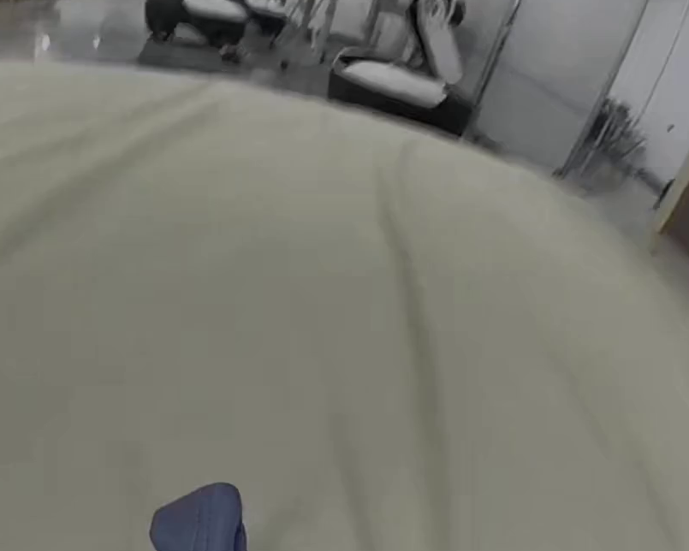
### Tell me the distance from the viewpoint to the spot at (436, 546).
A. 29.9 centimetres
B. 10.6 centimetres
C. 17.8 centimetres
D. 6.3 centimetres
C. 17.8 centimetres

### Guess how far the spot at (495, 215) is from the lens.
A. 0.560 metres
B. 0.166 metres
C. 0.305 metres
A. 0.560 metres

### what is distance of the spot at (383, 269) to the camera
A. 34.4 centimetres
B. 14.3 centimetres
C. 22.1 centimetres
A. 34.4 centimetres

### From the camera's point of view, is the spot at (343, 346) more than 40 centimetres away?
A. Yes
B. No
B. No

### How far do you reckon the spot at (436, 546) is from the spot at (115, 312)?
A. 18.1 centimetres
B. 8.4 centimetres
A. 18.1 centimetres

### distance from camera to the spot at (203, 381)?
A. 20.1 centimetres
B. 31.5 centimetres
A. 20.1 centimetres

